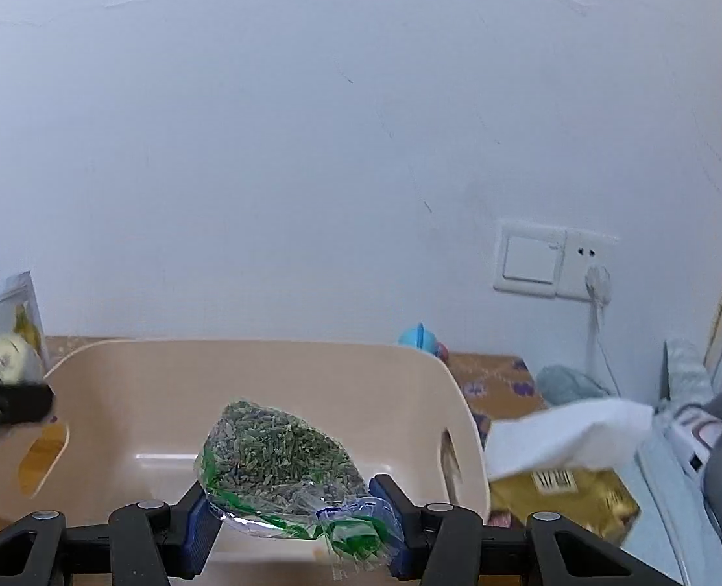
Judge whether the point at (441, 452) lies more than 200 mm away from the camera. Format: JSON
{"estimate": true}
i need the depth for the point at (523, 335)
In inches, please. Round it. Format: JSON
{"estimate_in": 24}
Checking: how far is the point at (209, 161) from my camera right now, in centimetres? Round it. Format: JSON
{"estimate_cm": 53}
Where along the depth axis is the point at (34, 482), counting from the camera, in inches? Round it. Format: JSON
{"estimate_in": 13}
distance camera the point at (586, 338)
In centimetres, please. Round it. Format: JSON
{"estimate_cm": 62}
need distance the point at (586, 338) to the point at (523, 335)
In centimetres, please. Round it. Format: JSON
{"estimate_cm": 10}
